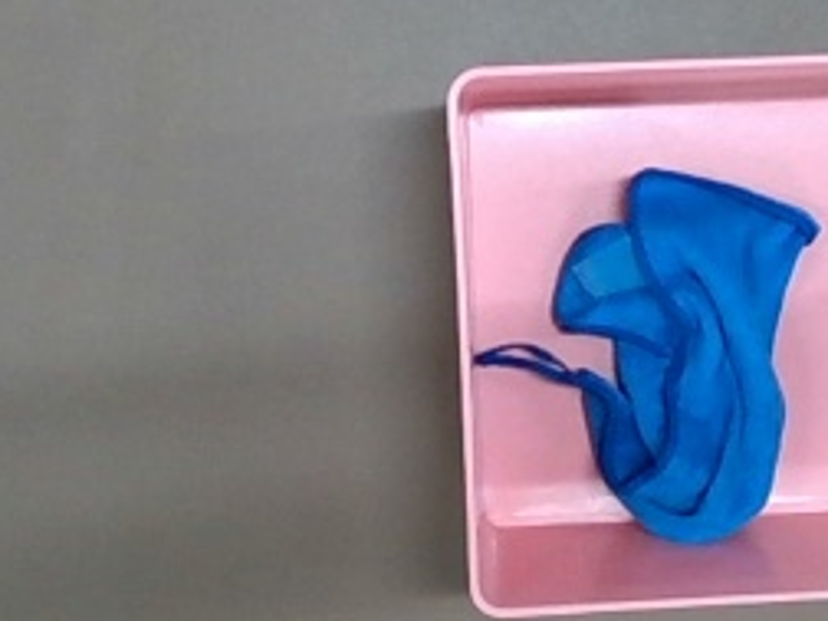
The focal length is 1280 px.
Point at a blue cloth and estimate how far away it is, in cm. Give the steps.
Position in the image: (678, 280)
Edges: (595, 456), (808, 219)
Apparent size = sqrt((808 - 595)^2 + (456 - 219)^2) = 319 px
True size: about 15.9 cm
Depth = focal length * true size / apparent size = 1280 * 15.9 / 319 = 63.8 cm
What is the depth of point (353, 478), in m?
0.660
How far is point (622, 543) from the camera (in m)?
0.637
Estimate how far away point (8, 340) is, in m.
0.648
